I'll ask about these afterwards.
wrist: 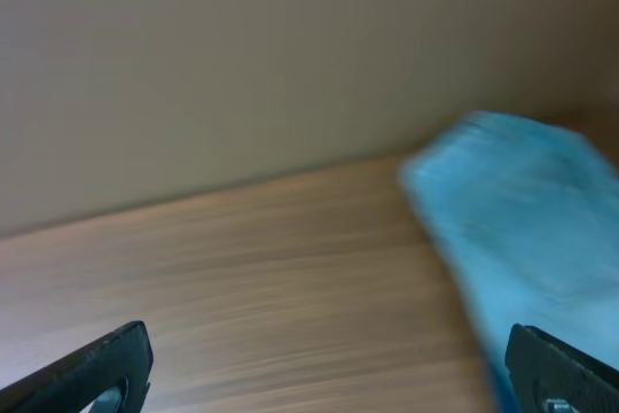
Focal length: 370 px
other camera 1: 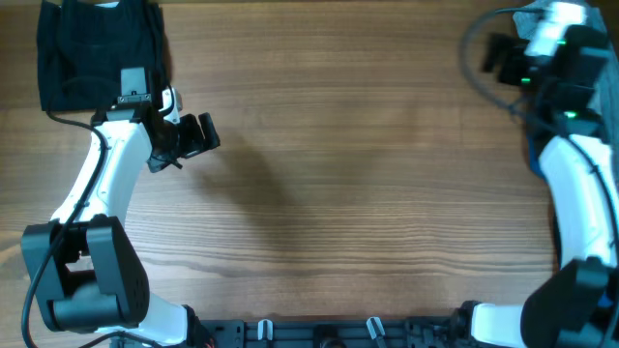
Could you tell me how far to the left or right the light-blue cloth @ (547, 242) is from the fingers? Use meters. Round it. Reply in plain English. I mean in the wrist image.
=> Around 0.20 m to the right.
